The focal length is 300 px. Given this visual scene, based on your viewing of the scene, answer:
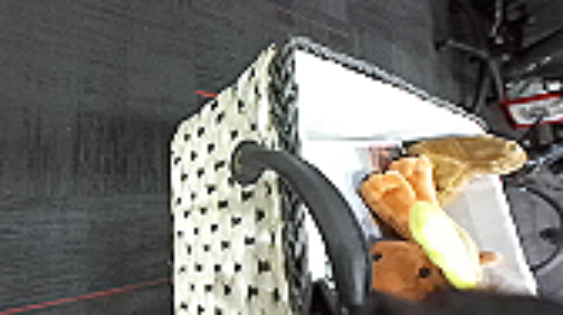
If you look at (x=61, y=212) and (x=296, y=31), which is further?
(x=296, y=31)

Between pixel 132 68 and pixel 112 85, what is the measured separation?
0.06 meters

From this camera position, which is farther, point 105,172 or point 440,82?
point 440,82

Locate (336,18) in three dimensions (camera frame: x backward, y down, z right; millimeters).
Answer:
(-1135, -560, 225)

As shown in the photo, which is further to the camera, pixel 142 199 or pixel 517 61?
pixel 517 61

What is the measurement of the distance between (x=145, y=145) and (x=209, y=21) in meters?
0.39

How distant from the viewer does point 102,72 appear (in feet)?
2.09

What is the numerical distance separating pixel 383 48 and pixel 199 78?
0.89 m

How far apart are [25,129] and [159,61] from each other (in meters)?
0.31

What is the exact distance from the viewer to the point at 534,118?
198.4cm

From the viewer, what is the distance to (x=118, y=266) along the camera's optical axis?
0.61 metres

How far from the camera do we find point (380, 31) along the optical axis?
51.31 inches

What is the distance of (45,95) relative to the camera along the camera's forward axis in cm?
57.2

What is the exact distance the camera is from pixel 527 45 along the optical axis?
48.93 inches

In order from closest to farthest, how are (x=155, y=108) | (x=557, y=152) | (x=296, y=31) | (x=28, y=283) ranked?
(x=28, y=283), (x=155, y=108), (x=296, y=31), (x=557, y=152)

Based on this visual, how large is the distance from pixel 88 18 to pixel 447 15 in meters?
1.88

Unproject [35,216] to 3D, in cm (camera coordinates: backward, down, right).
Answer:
(-54.0, 9.1, -43.9)

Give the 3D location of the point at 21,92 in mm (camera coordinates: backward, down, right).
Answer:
(-551, -136, -473)

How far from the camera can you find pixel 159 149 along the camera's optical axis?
688mm

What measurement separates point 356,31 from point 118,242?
1.11 m

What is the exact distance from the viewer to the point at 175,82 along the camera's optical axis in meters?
0.73

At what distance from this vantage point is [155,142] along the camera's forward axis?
68.6 cm

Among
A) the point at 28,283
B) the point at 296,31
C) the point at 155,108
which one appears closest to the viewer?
the point at 28,283
